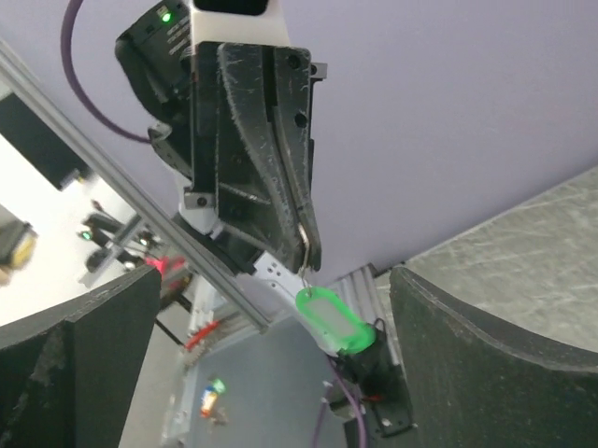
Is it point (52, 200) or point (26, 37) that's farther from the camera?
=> point (52, 200)
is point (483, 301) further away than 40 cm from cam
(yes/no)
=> yes
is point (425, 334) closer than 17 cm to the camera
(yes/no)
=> yes
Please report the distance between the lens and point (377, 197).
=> ~85.4 cm
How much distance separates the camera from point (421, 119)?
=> ~77.1 cm
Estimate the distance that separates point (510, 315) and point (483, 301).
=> ~5.4 cm
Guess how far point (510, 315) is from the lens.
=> ~68.8 cm
